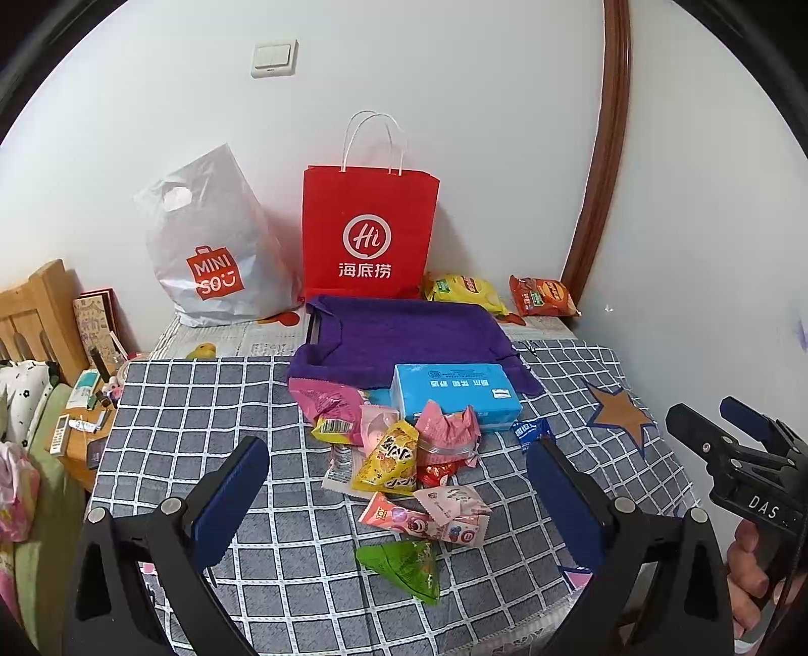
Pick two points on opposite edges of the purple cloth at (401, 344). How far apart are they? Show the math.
Actual size ≈ 34.6 cm
Edges: (307, 340), (516, 351)
Apparent size = √((516 − 307)² + (351 − 340)²) = 209 px
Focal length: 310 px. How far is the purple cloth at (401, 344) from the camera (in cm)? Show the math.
Distance = focal length × actual size ÷ apparent size = 310 × 34.6 ÷ 209 = 51.3 cm
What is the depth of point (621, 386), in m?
0.519
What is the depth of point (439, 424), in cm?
31.9
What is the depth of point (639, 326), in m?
0.572
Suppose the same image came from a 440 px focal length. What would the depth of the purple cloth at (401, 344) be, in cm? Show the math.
Distance = focal length × actual size ÷ apparent size = 440 × 34.6 ÷ 209 = 72.8 cm
